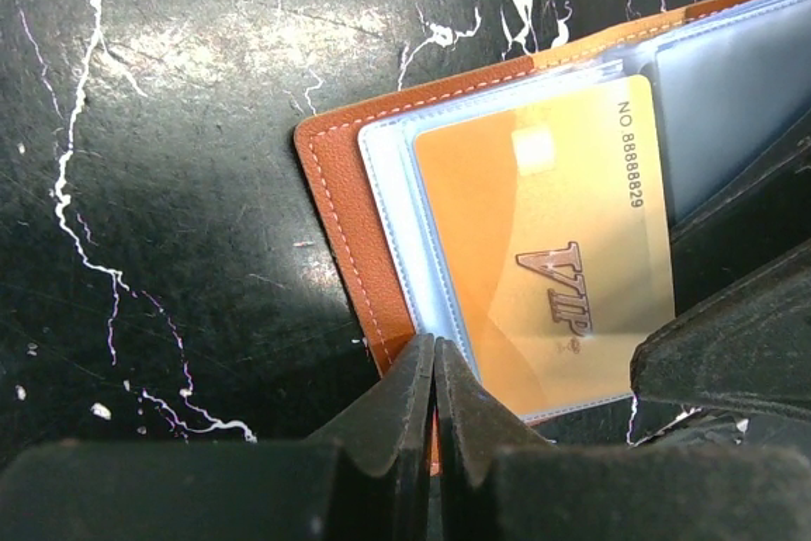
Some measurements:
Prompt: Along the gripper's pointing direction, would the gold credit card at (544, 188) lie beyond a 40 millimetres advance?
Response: nope

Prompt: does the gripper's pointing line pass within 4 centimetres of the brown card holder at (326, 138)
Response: nope

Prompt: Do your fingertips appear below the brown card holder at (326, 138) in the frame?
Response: yep

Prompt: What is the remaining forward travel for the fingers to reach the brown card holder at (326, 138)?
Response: around 2.6 centimetres

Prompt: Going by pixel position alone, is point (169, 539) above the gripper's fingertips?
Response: nope

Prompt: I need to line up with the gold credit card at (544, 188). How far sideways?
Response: right: 2.7 centimetres

